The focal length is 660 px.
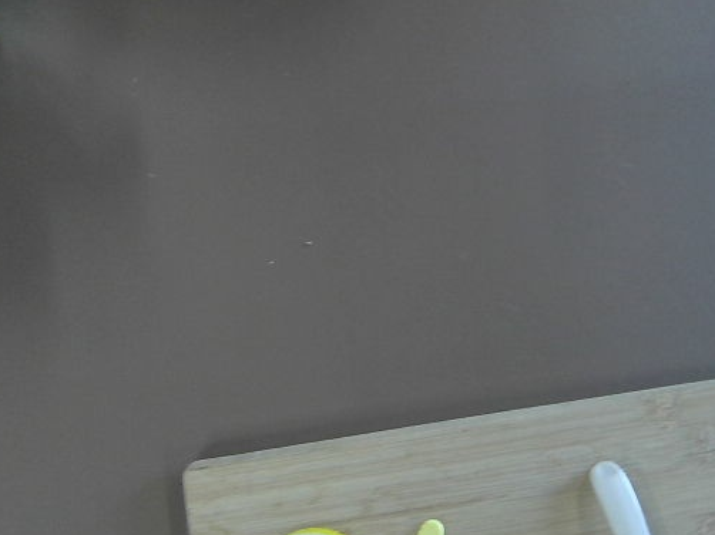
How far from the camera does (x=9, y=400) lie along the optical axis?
1.140 ft

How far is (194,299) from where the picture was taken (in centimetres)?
35.4

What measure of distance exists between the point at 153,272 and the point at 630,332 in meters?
0.258

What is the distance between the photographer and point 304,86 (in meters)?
0.366

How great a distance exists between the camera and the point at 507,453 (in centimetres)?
33.2

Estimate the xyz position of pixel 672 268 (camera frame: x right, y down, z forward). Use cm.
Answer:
(17.4, 0.0, 35.8)

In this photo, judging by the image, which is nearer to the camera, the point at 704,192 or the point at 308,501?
the point at 308,501

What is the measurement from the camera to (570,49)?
36.9 cm

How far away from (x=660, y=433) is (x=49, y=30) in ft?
1.271

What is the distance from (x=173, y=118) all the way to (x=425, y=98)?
0.448 ft

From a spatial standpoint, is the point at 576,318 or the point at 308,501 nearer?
the point at 308,501

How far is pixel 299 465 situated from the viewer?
1.082 feet

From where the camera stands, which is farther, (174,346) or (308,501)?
(174,346)

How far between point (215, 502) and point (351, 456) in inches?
2.76

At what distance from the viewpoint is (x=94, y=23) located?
36.8 cm

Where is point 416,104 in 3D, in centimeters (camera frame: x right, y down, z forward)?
(3.3, -9.0, 36.5)

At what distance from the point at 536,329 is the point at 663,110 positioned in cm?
14.4

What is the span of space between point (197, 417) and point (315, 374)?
65mm

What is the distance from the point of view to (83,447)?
0.345 meters

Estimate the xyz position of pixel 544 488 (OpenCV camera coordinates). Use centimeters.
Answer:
(9.5, 11.3, 33.0)

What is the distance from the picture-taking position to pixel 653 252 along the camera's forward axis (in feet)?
1.178
